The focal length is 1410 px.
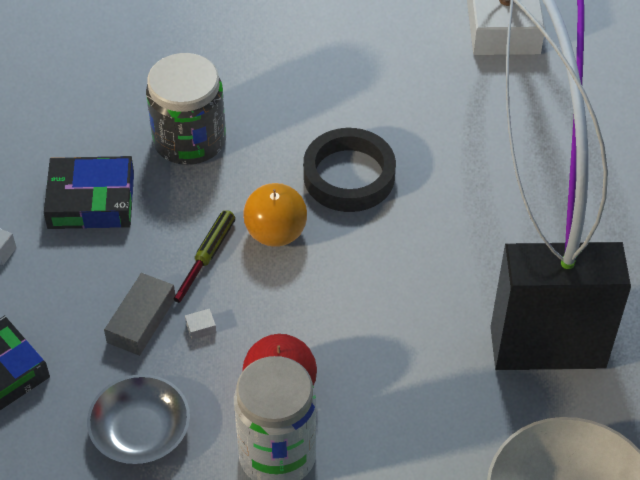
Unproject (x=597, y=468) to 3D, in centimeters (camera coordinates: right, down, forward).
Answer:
(26.3, 21.7, 133.9)

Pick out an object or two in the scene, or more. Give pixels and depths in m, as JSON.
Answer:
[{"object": "jar", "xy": [275, 419], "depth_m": 1.238}, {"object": "box", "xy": [89, 192], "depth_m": 1.516}]

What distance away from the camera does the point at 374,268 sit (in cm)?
149.2

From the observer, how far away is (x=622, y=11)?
5.674 feet

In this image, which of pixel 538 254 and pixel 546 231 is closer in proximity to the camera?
pixel 538 254

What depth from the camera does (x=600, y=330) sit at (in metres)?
1.36

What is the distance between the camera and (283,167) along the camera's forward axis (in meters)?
1.58

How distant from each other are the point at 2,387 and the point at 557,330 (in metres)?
0.54

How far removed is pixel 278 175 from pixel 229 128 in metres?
0.09

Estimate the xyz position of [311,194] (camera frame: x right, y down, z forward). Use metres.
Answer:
(-0.009, -0.050, 1.548)

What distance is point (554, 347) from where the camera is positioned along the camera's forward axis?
1.38 m

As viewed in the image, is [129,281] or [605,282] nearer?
[605,282]

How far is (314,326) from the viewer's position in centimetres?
144.7

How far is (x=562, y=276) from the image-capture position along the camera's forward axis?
1.31 meters

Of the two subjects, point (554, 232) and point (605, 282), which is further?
point (554, 232)

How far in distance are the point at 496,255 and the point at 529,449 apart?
0.24 m

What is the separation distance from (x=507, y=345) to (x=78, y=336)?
17.08 inches

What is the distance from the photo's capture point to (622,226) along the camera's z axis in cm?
152.6
